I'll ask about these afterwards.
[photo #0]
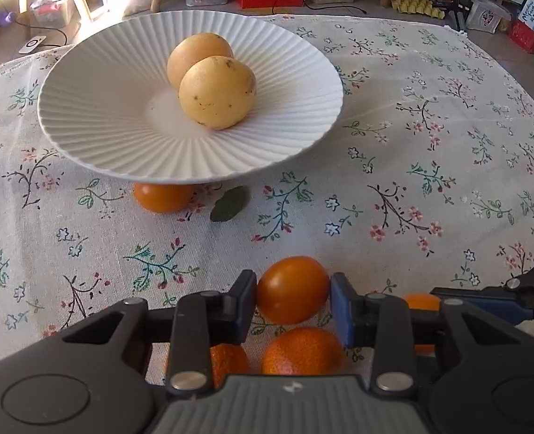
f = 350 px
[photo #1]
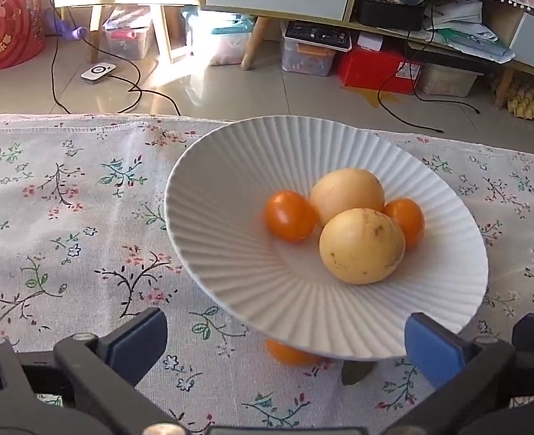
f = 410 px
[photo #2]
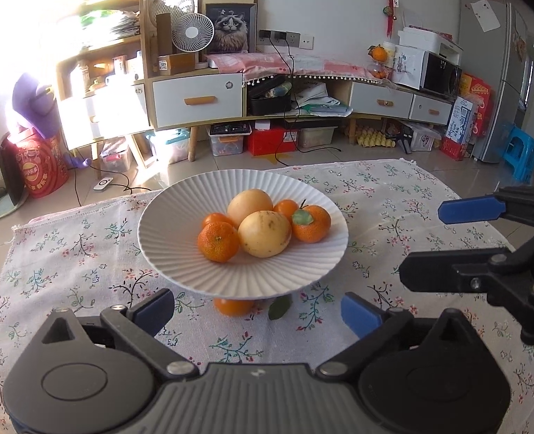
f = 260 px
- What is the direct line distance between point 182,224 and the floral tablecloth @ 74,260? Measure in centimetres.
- The distance is about 14.6 centimetres.
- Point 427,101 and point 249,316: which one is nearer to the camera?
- Going with point 249,316.
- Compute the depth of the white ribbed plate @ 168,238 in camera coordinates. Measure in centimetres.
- 24.4 centimetres.
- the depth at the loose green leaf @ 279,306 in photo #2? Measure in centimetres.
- Looks like 22.8 centimetres.
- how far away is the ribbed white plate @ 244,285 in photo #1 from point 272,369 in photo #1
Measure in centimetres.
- My estimate is 5.2 centimetres.
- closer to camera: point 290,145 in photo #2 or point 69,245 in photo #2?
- Point 69,245 in photo #2 is the nearer one.
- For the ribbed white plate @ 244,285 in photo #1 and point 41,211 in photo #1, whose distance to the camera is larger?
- That would be point 41,211 in photo #1.
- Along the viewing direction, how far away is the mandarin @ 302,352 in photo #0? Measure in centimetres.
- It's roughly 14.1 centimetres from the lens.
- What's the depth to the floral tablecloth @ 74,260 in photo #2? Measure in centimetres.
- Its depth is about 24.4 centimetres.
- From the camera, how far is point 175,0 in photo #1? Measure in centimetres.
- About 92.9 centimetres.
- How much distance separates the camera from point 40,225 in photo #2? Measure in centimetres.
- Point 40,225 in photo #2 sits about 28.1 centimetres away.
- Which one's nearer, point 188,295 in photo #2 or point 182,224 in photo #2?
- Point 188,295 in photo #2, it seems.
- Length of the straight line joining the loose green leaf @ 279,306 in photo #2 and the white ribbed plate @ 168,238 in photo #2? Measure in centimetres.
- Somewhere around 12.7 centimetres.
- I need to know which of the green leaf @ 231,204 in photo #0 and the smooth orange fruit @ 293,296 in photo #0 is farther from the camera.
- My answer is the green leaf.
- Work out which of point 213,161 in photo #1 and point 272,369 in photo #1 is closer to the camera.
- Pretty sure it's point 272,369 in photo #1.
